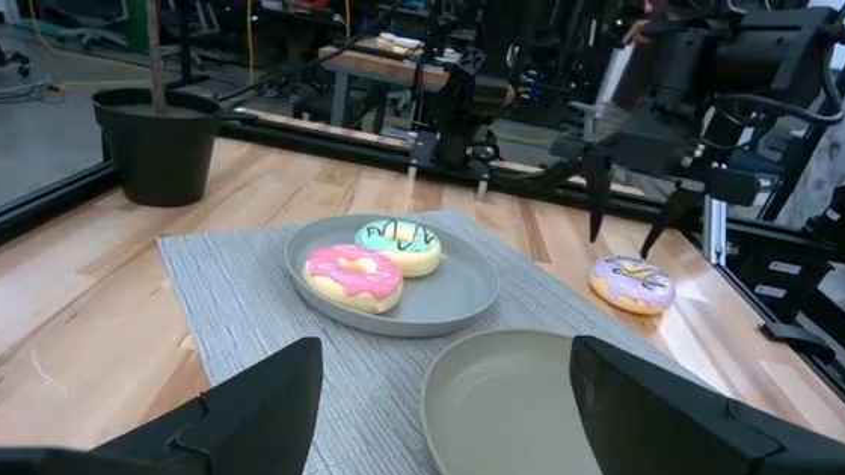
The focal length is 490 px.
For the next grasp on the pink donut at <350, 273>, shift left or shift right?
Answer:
The pink donut at <350, 273>? left.
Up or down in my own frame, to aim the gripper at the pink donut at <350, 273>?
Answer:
In the gripper's frame, the vertical direction toward the pink donut at <350, 273> is down.
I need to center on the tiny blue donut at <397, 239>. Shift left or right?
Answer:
Left, no doubt.
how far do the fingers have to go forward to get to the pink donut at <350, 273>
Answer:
26.9 centimeters.
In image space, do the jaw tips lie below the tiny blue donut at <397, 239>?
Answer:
Yes.
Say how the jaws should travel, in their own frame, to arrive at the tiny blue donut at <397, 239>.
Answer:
Move the gripper 2.0 centimeters to the left, 6.9 centimeters down and 34.5 centimeters forward.
